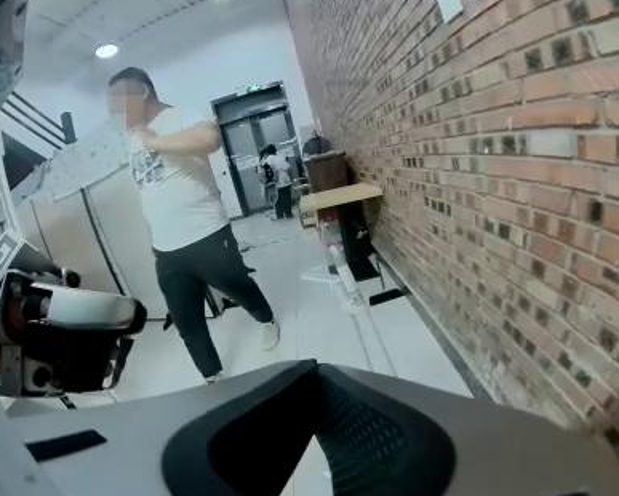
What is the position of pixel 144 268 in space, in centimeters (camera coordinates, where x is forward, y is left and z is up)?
(184.3, 141.7, -18.0)

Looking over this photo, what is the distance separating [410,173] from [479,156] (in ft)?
1.791

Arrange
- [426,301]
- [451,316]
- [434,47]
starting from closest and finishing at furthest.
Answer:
[434,47], [451,316], [426,301]

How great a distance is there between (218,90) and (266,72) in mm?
1316

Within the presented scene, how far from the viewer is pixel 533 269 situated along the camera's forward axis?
0.480 meters

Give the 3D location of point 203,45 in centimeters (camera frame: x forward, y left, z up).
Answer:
(476.9, 274.7, 519.2)

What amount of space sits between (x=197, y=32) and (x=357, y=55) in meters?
6.333

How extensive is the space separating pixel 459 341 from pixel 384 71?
1.364 metres

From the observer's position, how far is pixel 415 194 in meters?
1.136

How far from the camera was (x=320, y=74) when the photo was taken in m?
2.759

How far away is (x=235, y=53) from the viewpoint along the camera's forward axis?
4928 millimetres

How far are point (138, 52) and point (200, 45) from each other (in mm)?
1889

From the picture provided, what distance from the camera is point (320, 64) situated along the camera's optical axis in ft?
8.423

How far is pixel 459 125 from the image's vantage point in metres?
0.637

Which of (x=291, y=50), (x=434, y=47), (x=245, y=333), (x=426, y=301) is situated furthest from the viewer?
(x=291, y=50)

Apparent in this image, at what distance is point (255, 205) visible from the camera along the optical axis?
20.135ft

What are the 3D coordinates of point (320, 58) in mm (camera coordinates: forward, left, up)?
(2458, -130, 2308)

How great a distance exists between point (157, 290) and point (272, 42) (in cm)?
623.6

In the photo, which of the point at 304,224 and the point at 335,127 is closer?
the point at 335,127

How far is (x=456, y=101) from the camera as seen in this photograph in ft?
1.990

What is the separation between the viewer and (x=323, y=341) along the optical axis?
4.717 feet

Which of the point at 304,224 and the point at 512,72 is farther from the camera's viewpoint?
the point at 304,224

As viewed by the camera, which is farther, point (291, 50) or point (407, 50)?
point (291, 50)
